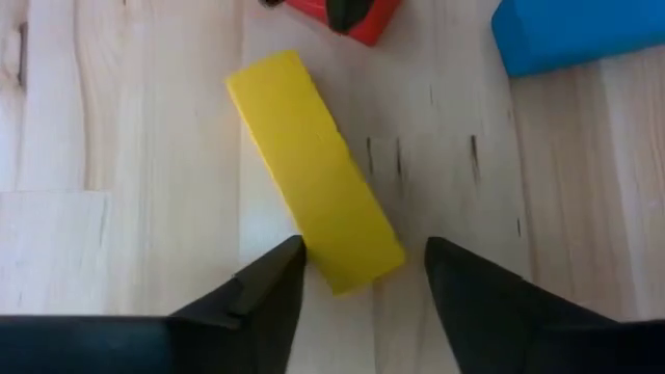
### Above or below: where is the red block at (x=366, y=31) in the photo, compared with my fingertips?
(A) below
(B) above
(B) above

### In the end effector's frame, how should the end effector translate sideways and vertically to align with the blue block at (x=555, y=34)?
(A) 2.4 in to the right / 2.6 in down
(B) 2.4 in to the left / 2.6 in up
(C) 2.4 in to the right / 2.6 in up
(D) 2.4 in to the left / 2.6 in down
(C) 2.4 in to the right / 2.6 in up

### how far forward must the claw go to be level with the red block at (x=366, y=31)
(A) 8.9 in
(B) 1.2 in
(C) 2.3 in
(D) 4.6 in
(B) 1.2 in

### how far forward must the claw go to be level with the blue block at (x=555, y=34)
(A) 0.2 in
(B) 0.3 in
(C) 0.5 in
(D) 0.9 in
(D) 0.9 in

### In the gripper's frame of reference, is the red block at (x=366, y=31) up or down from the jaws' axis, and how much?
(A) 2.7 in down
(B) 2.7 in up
(B) 2.7 in up

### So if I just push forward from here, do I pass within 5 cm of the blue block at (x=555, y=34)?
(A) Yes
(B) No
(B) No

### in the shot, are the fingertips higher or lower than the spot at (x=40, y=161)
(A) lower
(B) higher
(A) lower

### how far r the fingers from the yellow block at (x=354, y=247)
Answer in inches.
0.5 in

